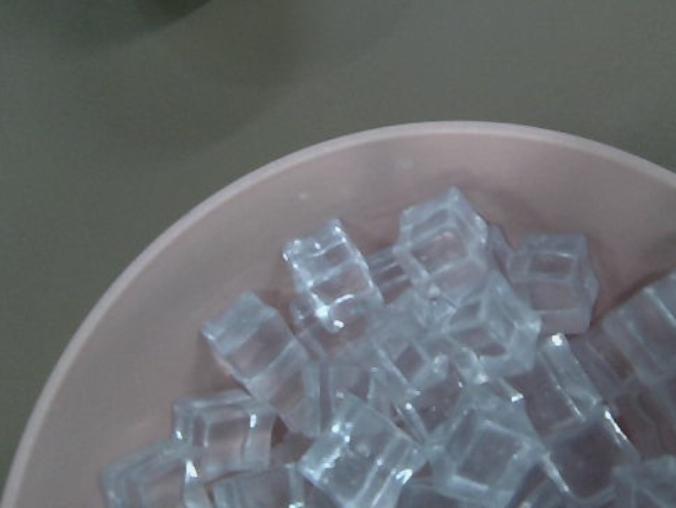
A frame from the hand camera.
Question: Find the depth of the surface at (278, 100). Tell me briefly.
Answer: Its depth is about 30.5 centimeters.

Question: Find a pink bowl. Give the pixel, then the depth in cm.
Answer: (145, 287), 17.0 centimeters

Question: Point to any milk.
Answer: I can't tell, because I don't see any milk.

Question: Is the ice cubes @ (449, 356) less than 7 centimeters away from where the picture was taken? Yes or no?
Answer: No.

